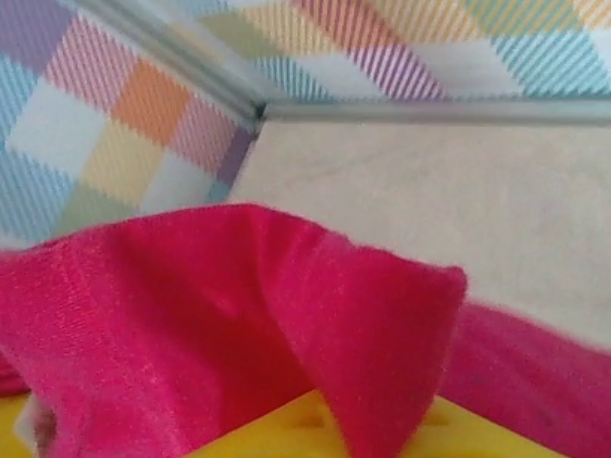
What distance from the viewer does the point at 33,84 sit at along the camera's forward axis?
67.7 centimetres

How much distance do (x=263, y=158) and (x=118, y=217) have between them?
196mm

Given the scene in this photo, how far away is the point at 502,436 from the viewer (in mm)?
73

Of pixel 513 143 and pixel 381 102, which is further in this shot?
pixel 381 102

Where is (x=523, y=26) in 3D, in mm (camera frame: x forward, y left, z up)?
(450, -175, 164)

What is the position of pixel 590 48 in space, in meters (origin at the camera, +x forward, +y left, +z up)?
(0.441, -0.227, 0.144)

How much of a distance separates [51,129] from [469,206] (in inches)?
18.98

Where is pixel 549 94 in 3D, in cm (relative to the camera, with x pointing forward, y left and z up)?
(52.7, -22.9, 12.6)

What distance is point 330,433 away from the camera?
3.03 inches

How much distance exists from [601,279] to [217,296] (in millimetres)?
405

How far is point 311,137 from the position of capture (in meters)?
0.719

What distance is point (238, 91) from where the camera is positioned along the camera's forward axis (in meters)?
0.828

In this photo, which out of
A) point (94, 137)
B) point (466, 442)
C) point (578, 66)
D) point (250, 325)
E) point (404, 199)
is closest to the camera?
point (466, 442)

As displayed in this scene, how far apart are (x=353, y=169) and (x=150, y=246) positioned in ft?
1.837

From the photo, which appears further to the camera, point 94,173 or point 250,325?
point 94,173

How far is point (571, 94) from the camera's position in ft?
1.674

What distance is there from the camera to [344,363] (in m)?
0.073

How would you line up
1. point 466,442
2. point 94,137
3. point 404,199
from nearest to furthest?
1. point 466,442
2. point 404,199
3. point 94,137

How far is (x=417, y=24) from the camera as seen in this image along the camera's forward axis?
1.678 ft

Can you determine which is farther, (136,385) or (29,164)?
(29,164)

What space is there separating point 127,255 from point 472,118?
522mm

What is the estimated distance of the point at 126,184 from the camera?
765 millimetres
